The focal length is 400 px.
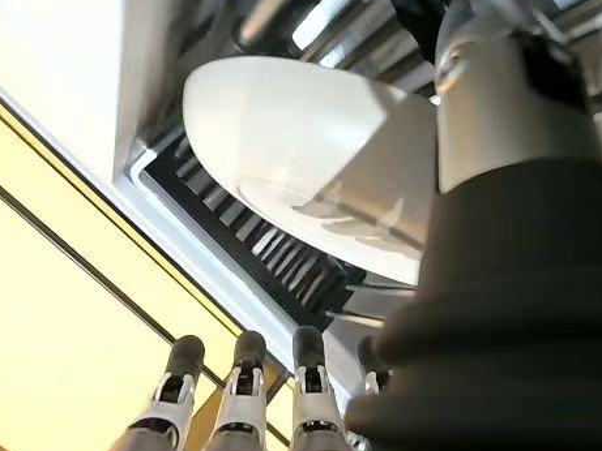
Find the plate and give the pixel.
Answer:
(297, 150)

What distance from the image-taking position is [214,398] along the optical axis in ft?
1.488

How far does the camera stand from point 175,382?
105mm

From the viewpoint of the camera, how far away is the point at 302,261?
1.192 feet

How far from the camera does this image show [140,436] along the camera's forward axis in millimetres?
84

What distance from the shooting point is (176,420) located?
94mm

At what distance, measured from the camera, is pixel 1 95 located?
0.359 m
